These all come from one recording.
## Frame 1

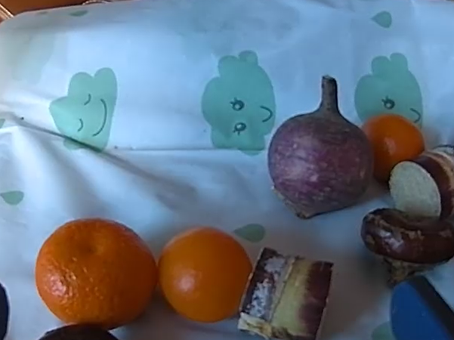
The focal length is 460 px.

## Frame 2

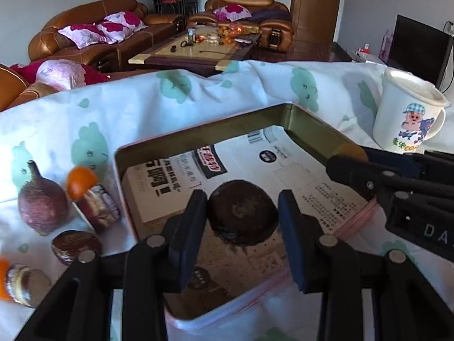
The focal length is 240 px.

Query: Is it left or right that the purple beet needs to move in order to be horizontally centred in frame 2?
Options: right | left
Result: right
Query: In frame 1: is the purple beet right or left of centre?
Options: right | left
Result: right
